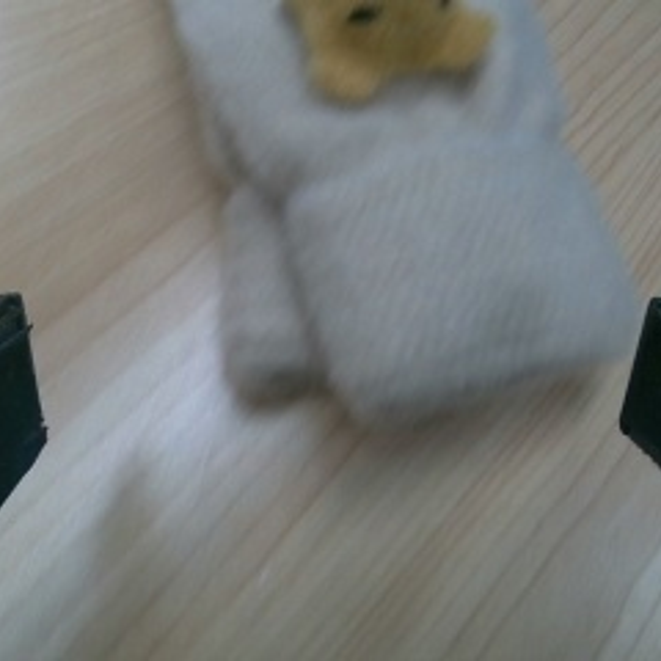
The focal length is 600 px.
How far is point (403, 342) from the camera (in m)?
0.117
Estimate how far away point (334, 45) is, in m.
0.121
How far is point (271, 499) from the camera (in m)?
0.136
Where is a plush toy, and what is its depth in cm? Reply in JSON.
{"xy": [375, 39], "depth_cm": 12.0}
